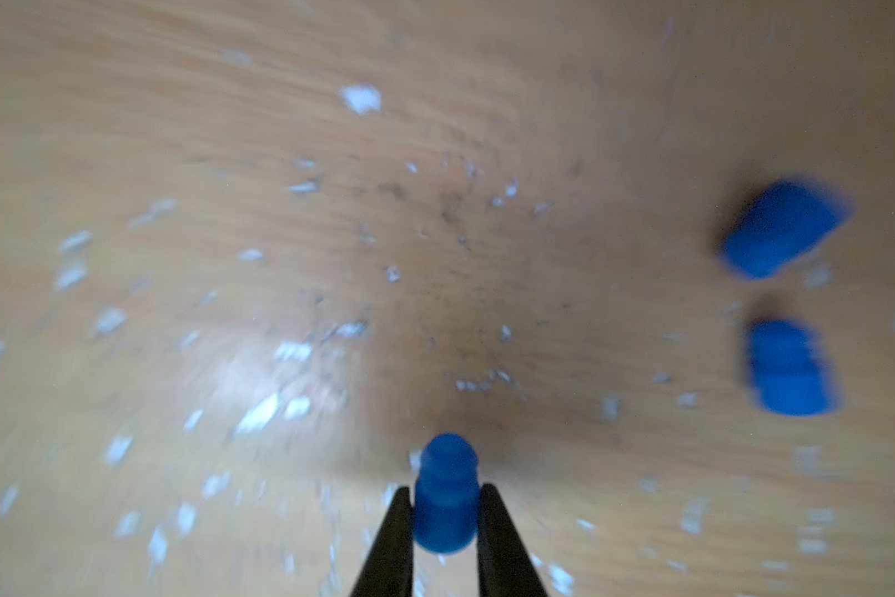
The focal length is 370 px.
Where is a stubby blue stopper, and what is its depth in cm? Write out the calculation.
Position in the image: (447, 482)
Endpoints: (414, 492), (479, 495)
Size in pixels = sqrt((479 - 414)^2 + (495 - 492)^2) = 65 px
Actual size ≈ 1.5 cm
Depth = focal length * actual size / size in pixels = 370 * 1.5 / 65 = 8.5 cm
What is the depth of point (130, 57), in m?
0.084
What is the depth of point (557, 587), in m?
0.118
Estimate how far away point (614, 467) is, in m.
0.110
